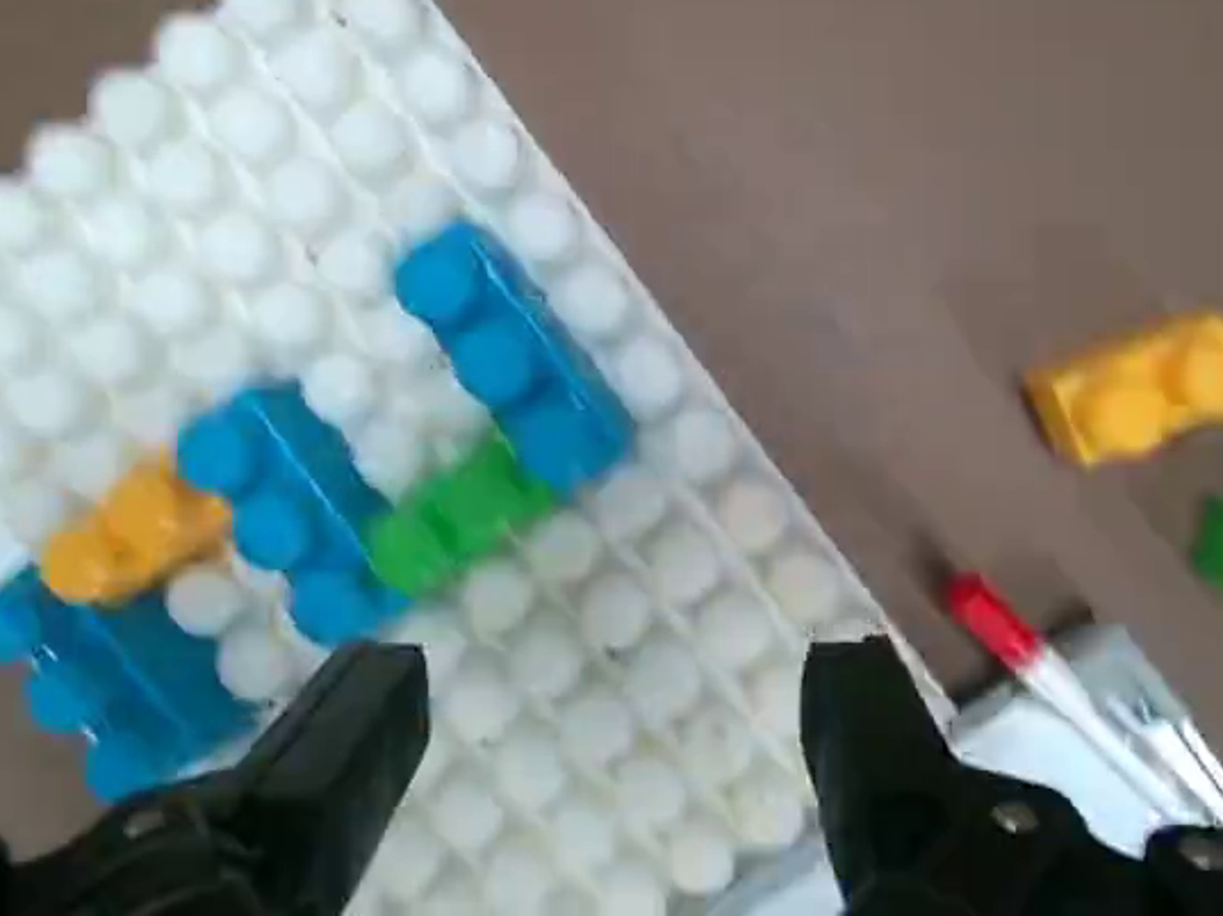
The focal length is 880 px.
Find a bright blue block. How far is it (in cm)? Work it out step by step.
Location: (263, 450)
Endpoints: (223, 404), (384, 616)
Span in the image = √((384 − 223)² + (616 − 404)²) = 266 px
Physical span ≈ 8.9 cm
Distance from the camera = focal length × physical span ÷ span in the image = 880 × 8.9 ÷ 266 = 29.4 cm
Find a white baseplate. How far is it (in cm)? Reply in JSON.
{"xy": [185, 242], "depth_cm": 33.0}
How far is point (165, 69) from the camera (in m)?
0.315
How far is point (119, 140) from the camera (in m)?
0.319
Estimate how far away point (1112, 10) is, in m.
0.326
